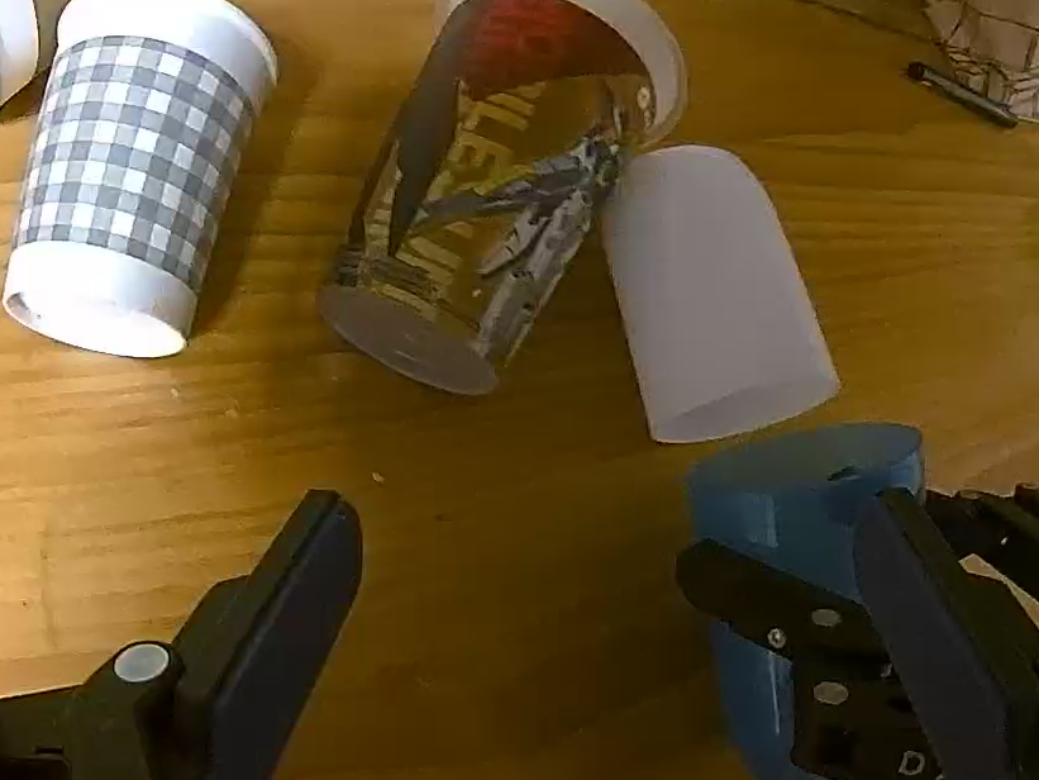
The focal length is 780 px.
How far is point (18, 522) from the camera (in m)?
0.158
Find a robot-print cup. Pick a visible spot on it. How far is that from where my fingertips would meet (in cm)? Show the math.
Where the fingertips would meet: at (598, 500), depth ≈ 13.1 cm
Robot-print cup: at (552, 75), depth ≈ 21.0 cm
Ahead = object depth - fingertip depth = 21.0 - 13.1 = 7.9 cm
Right of the fingertips ≈ -1.3 cm
Down from the fingertips ≈ -9.6 cm
Total distance = sqrt(ahead^2 + right^2 + down^2) = sqrt(7.9^2 + (-1.3)^2 + (-9.6)^2) = 12.5 cm
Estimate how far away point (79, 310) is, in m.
0.163
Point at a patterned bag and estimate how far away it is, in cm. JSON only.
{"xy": [1038, 0], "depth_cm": 44.4}
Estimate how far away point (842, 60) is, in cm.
44.0
